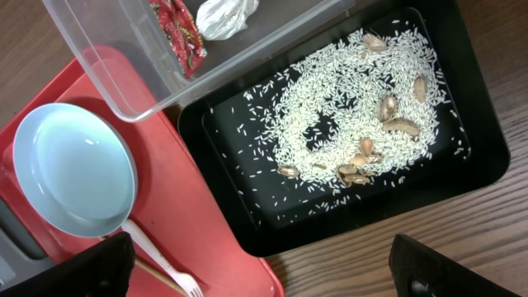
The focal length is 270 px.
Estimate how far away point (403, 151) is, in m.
0.28
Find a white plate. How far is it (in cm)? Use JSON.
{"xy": [72, 156], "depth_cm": 36.0}
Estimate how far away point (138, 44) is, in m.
0.29
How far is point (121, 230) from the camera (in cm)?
37.1
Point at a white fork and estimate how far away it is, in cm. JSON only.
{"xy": [184, 280], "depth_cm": 36.8}
